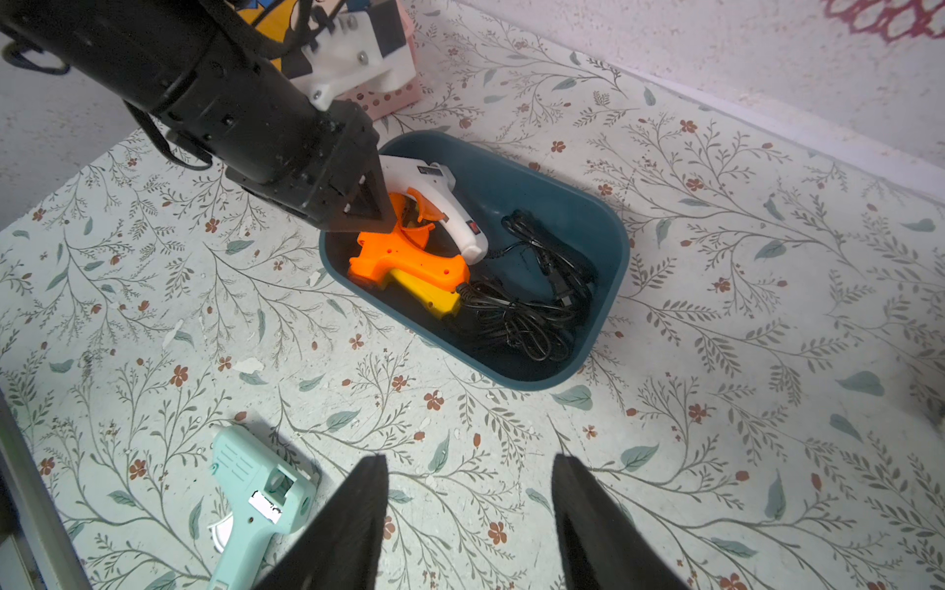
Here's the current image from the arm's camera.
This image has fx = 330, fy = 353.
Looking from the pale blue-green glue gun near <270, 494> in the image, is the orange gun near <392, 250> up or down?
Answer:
Up
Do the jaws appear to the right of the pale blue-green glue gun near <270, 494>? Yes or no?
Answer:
Yes
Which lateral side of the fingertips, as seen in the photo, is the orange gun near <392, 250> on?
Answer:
Left
